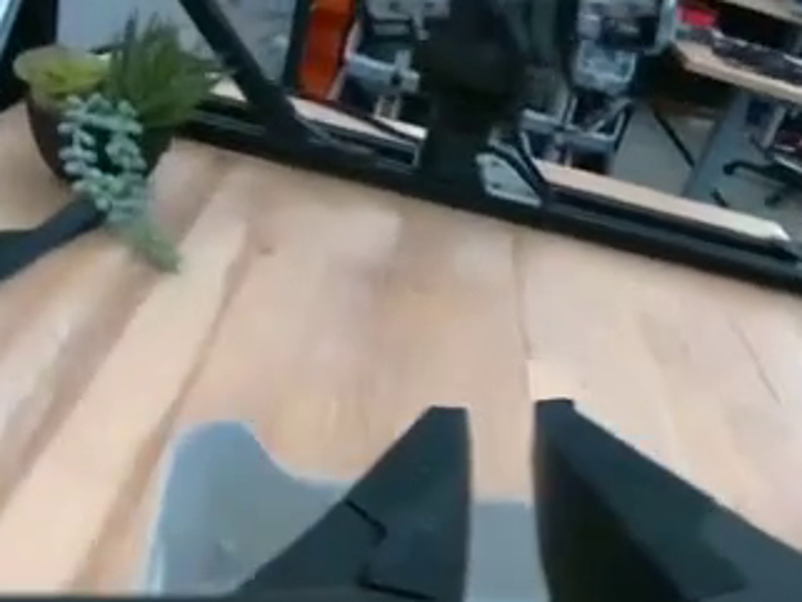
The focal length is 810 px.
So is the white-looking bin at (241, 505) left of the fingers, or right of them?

Left

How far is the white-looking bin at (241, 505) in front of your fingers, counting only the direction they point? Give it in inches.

6.2 in

